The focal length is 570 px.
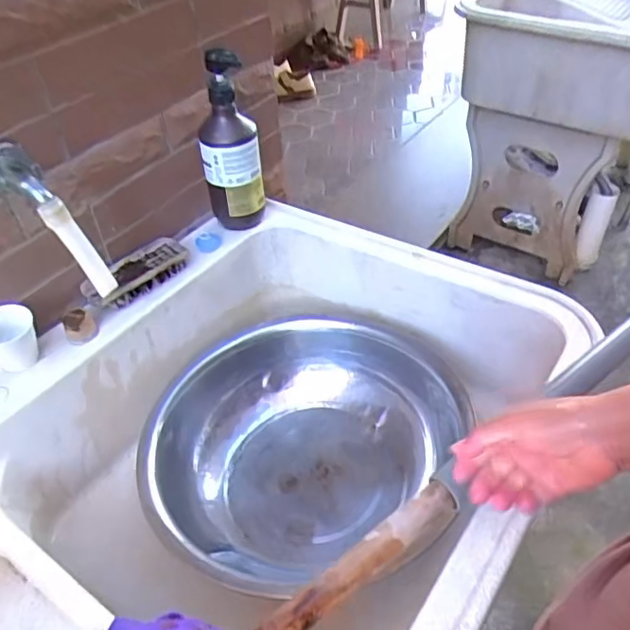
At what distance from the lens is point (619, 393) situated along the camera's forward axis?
0.409 m

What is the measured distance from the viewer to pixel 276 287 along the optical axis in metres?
0.949

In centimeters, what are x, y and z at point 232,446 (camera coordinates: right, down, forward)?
(-12.1, 19.2, 83.4)

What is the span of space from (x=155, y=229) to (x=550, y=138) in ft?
3.763

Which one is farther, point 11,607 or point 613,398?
point 11,607

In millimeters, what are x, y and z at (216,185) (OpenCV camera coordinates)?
(-143, -187, 830)

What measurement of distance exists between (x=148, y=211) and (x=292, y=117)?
1792 millimetres

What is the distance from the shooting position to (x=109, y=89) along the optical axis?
674 mm

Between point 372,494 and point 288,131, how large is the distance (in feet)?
6.271

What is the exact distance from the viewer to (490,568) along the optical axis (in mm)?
475

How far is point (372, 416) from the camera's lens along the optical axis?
84.7 centimetres

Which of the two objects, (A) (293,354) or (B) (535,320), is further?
(A) (293,354)

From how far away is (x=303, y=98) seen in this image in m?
2.530

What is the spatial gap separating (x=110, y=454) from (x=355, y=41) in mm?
2364

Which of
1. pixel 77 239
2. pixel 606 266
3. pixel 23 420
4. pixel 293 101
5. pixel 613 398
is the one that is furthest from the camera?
pixel 293 101

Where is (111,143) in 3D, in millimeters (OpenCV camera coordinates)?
(-250, -211, 702)

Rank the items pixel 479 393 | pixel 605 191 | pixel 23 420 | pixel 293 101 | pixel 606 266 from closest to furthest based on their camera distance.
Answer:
pixel 23 420 < pixel 479 393 < pixel 605 191 < pixel 606 266 < pixel 293 101

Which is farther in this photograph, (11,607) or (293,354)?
(293,354)

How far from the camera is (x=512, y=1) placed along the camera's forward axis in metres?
1.261

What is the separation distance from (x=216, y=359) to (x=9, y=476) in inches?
11.69

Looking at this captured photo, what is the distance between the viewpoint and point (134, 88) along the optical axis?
703mm

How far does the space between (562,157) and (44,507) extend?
4.716ft

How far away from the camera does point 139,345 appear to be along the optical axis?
0.755 metres
